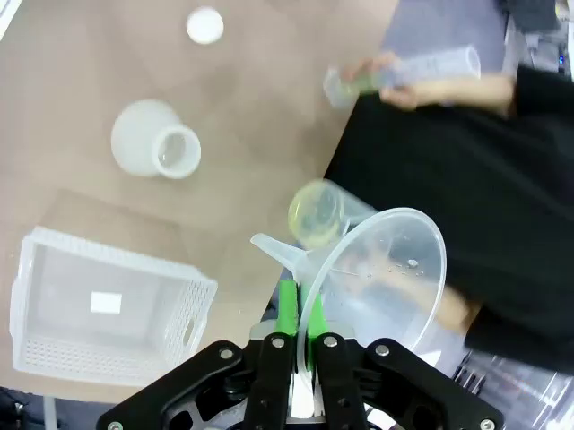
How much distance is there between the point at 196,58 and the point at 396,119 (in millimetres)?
352

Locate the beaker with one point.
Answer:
[315,215]

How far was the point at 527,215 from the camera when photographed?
371mm

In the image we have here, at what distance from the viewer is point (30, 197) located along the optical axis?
335 millimetres

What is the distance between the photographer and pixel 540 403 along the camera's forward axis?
8.290 feet

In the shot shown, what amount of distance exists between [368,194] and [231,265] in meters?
0.273

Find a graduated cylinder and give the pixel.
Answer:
(413, 72)

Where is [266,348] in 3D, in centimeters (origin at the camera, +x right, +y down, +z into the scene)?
(-0.7, 4.1, 9.9)

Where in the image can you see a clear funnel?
(386, 269)

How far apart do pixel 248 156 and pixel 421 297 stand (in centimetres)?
40.5

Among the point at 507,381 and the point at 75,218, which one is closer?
the point at 75,218

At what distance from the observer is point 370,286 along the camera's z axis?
175 mm

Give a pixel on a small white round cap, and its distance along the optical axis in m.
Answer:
[206, 25], 0.398 m

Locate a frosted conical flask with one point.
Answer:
[157,148]

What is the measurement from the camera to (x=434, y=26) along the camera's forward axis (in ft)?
6.220

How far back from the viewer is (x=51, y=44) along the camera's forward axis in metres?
0.290

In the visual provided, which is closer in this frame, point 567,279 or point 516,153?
point 567,279

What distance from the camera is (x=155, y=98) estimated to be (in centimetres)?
40.2

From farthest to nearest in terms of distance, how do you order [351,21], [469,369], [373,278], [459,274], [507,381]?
1. [469,369]
2. [507,381]
3. [351,21]
4. [459,274]
5. [373,278]

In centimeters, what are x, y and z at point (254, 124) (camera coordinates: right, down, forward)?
(-5.7, -15.2, 50.4)

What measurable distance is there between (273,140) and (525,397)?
13.862 ft

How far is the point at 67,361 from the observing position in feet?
1.265
